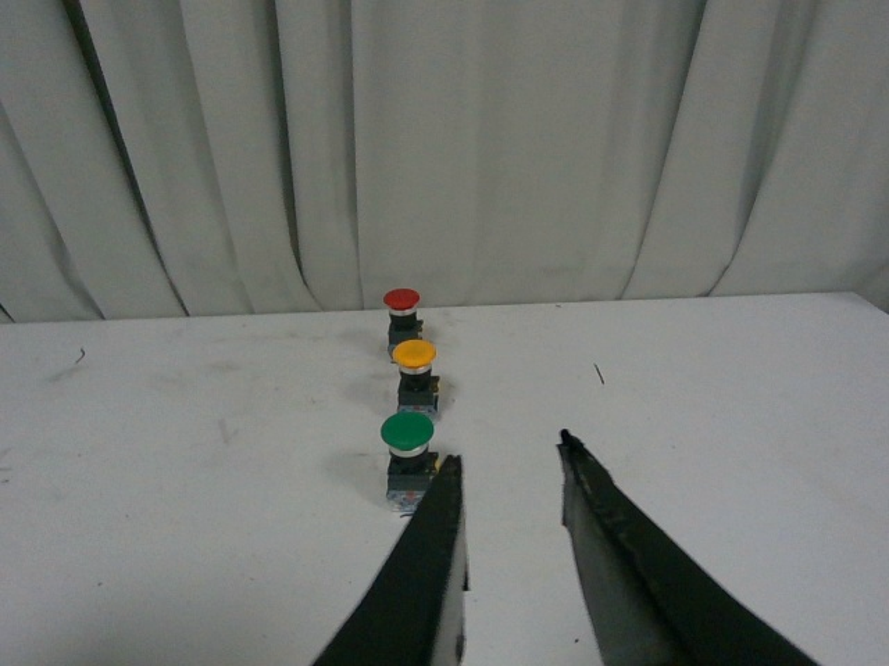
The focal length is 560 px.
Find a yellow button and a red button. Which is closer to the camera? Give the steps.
Yellow button: at (411, 354), depth ≈ 48.3 cm
Red button: at (399, 299), depth ≈ 57.8 cm
Depths: 48.3 < 57.8
Closer: yellow button
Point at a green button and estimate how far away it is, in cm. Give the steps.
Location: (406, 430)
Opposite edges: (381, 431), (432, 431)
Size in the image = 432 - 381 = 51 px
Actual size ≈ 3.7 cm
Depth = focal length * actual size / size in the image = 560 * 3.7 / 51 = 40.6 cm
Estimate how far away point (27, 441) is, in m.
0.512
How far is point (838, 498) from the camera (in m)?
0.430
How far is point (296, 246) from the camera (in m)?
0.652
